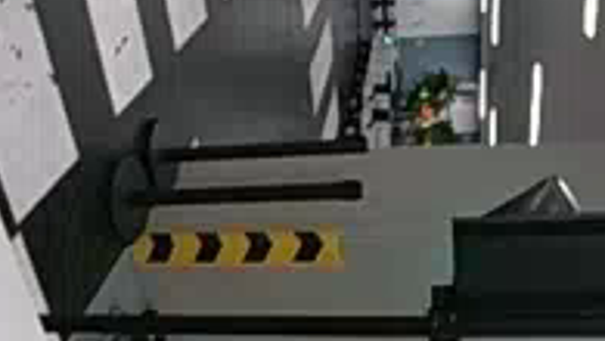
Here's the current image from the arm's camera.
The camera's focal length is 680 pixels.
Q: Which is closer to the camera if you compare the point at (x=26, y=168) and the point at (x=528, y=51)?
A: point at (x=26, y=168)
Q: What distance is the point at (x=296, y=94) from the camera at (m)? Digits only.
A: 6.10
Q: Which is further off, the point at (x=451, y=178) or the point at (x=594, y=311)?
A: point at (x=451, y=178)
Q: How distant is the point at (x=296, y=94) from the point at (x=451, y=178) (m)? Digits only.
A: 3.46
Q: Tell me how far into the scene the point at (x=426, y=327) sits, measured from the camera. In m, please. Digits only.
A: 1.57
